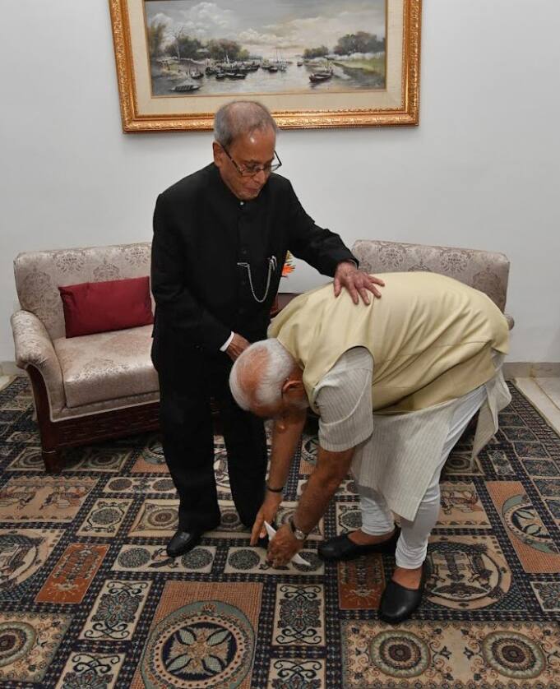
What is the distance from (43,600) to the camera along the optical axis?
79.7 inches

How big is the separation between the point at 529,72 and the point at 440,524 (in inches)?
96.3

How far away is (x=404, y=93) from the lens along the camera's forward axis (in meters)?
3.31

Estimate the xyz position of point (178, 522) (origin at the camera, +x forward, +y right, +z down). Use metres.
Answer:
(2.38, -0.39, 0.70)

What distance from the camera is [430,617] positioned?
190cm

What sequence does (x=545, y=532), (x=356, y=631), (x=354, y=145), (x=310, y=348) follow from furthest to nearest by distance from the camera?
(x=354, y=145) → (x=545, y=532) → (x=356, y=631) → (x=310, y=348)

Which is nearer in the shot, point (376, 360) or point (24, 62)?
point (376, 360)

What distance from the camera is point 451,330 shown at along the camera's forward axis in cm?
163

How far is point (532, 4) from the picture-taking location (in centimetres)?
316

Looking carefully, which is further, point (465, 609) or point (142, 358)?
point (142, 358)

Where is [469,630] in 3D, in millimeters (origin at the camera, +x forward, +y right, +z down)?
(1853, 576, 870)

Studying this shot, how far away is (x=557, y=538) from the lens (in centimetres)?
225

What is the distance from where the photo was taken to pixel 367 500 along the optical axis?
2119 mm

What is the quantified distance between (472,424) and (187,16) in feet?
8.55

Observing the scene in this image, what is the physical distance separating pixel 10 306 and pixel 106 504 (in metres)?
1.90

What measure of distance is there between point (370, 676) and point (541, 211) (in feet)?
9.08

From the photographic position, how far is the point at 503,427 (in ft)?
10.2

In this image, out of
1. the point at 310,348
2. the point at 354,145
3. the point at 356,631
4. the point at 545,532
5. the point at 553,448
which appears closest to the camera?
the point at 310,348

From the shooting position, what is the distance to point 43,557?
224cm

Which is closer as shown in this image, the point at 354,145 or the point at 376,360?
the point at 376,360

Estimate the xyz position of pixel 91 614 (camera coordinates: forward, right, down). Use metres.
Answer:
(1.96, -0.61, 0.87)

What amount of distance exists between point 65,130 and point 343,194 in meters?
1.64

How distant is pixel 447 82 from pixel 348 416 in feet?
8.38
